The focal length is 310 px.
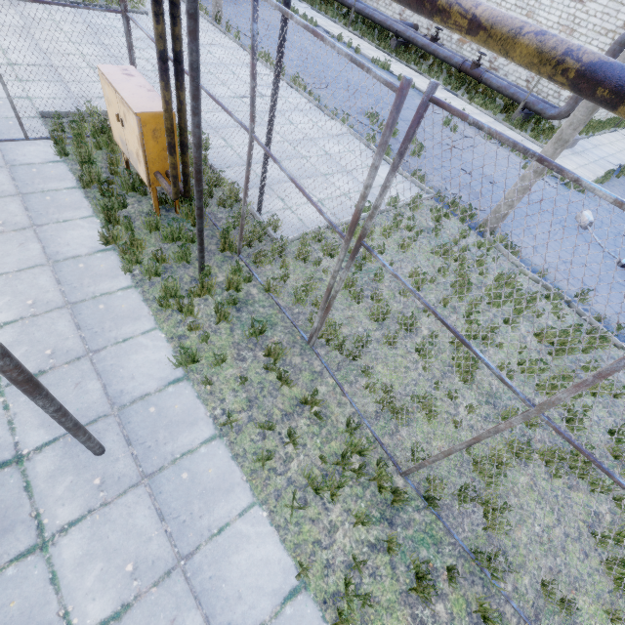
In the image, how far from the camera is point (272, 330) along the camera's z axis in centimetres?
556

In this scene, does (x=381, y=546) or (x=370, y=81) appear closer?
(x=381, y=546)

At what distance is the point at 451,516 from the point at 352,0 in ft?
110

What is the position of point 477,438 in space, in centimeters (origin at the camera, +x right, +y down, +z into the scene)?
(177, 136, 336)

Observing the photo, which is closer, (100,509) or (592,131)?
(100,509)

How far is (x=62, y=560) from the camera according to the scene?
10.6ft

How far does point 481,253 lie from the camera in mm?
8883

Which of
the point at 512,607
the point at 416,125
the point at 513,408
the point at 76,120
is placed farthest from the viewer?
the point at 76,120

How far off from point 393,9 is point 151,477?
119 feet

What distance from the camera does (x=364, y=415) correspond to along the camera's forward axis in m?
5.02

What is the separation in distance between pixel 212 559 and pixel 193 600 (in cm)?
36

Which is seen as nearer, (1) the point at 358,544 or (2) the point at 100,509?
(2) the point at 100,509

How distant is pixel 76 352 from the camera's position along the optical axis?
4.50 m

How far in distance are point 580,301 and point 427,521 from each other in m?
7.74

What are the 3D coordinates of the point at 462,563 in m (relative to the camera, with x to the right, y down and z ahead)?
(1.97, 3.30, 4.10)

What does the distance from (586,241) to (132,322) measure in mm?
14275

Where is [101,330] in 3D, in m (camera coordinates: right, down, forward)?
(-3.24, 0.28, 4.79)

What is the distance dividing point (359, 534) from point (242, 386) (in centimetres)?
253

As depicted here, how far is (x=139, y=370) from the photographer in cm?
457

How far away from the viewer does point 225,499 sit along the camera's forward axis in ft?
12.7

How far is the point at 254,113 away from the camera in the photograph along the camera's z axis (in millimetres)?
4383

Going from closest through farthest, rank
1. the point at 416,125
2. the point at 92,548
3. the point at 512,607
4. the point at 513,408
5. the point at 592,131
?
the point at 416,125
the point at 92,548
the point at 512,607
the point at 513,408
the point at 592,131

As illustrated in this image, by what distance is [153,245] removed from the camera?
6062mm
